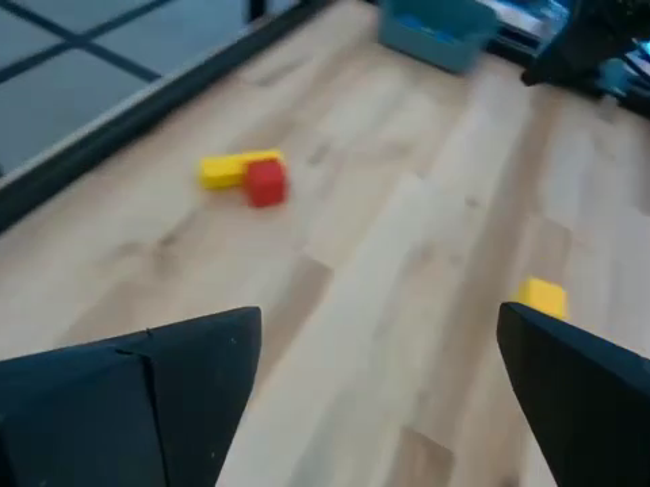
Input: For this image, determine the depth of the spot at pixel column 389, row 461. (in millimeters)
Output: Approx. 271 mm.
Input: What's the camera depth reading for the spot at pixel column 15, row 184, in millimeters?
Output: Approx. 340 mm.
Input: Depth of the spot at pixel column 37, row 125 from the viewer, in millimeters?
Output: Approx. 1580 mm.
Input: From the camera's point of view, which is nearer: the spot at pixel column 557, row 88 or the spot at pixel column 374, row 344?
Output: The spot at pixel column 374, row 344.
Input: How far does the spot at pixel column 52, row 250 lie from the point of view of this shot, in millimeters?
Output: Approx. 325 mm.
Input: Compute the depth of the spot at pixel column 26, row 242 in camera coordinates. (in millimeters)
Output: Approx. 326 mm.
Input: What is the direct line distance between the spot at pixel column 37, row 125 and the spot at pixel column 26, row 242, in millimeters?
Output: Approx. 1547 mm.
